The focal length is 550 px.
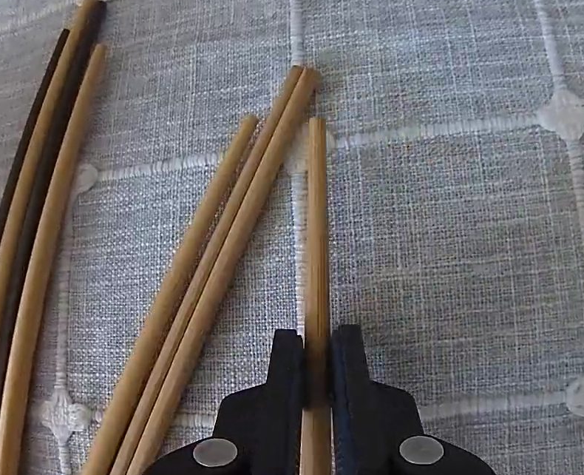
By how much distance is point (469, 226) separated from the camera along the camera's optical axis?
13.3cm

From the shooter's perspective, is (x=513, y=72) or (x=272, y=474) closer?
(x=272, y=474)

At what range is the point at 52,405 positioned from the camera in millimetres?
149

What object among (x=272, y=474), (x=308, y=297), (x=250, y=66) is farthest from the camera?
(x=250, y=66)

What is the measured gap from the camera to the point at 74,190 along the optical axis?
16.1cm

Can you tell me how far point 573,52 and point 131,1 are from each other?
0.143m

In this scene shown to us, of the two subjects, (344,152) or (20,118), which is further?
(20,118)

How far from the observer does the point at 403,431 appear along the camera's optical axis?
0.238 ft

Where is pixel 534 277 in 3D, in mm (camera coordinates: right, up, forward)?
(59, -11, 126)

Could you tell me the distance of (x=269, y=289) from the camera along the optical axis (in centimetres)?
14.1

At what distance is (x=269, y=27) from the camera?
0.157m

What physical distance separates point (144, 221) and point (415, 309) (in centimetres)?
7.8

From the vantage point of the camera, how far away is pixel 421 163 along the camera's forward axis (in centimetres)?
13.8

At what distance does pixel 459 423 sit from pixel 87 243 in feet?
0.375

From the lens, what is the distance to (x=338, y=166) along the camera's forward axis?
0.143 metres

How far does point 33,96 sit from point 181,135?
64 millimetres

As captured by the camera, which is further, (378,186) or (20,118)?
(20,118)

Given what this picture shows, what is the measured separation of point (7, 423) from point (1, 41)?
140 mm

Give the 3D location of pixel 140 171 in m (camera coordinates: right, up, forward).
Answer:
(-0.045, 0.019, 0.158)

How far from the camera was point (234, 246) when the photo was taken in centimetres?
14.1

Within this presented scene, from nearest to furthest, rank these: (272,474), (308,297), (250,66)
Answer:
(272,474)
(308,297)
(250,66)

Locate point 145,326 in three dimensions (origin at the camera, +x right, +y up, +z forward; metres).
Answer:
(-0.040, -0.024, 0.144)

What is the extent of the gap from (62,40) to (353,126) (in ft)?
0.355
